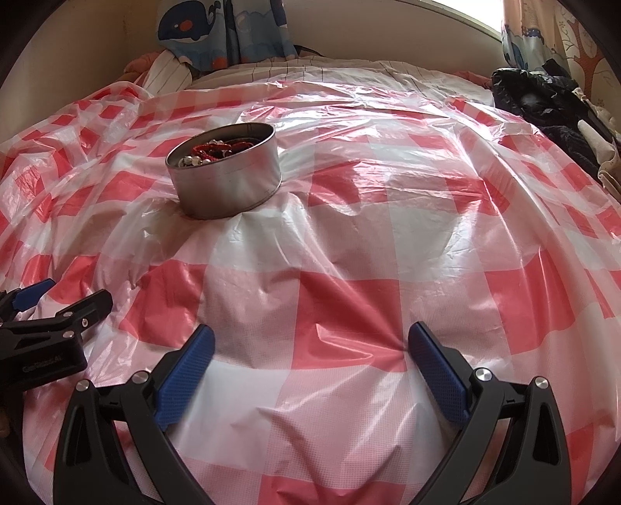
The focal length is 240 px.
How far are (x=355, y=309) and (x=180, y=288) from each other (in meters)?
0.101

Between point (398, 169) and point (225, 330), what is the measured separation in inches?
6.99

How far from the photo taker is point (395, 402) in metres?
0.084

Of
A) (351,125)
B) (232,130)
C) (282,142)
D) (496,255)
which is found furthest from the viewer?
(351,125)

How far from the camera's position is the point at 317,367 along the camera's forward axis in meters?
0.101

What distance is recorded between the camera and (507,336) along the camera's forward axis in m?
0.091

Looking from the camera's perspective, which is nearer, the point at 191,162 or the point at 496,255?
the point at 496,255

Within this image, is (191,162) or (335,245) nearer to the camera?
(335,245)

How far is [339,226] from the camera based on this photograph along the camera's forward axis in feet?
0.491

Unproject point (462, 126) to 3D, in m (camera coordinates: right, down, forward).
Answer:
(0.208, -0.184, 0.242)

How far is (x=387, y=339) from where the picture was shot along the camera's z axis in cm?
10.8

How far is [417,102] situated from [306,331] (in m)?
0.510

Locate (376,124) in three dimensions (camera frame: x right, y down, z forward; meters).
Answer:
(0.086, -0.179, 0.270)

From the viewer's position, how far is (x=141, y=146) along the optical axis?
0.872ft

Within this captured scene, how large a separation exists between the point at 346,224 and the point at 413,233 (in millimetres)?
44

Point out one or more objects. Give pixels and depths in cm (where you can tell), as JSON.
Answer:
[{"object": "striped pillow", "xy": [170, 74]}, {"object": "whale-print curtain", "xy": [221, 27]}, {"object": "tin", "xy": [229, 182], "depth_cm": 16.0}]

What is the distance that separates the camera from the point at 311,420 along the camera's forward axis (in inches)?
3.19

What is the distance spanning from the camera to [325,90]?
41.9 centimetres
